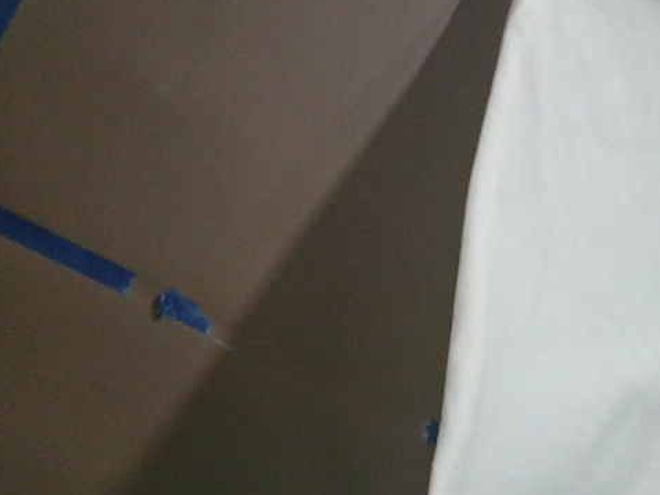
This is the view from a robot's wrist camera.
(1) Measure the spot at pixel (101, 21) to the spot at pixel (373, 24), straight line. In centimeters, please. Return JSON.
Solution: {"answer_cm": 11.1}
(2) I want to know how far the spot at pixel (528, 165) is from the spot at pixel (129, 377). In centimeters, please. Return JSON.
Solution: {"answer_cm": 19.4}
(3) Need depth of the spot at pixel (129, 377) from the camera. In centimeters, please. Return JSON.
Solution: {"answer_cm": 27.4}
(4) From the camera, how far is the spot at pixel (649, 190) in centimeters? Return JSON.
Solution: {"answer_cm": 28.2}
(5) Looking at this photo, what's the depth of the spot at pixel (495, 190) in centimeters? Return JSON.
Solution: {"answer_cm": 27.5}
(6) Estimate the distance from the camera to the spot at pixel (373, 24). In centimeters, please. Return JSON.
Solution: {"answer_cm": 27.9}
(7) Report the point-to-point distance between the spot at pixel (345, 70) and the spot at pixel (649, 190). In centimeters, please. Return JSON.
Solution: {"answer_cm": 14.6}
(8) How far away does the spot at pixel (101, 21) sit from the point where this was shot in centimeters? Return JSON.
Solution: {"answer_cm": 26.6}
